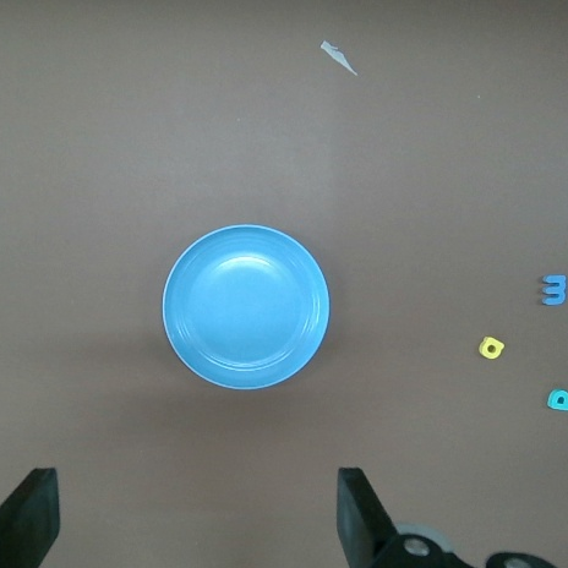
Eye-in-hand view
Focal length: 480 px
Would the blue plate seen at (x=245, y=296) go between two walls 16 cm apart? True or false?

false

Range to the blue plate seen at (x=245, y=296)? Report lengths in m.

~0.578 m

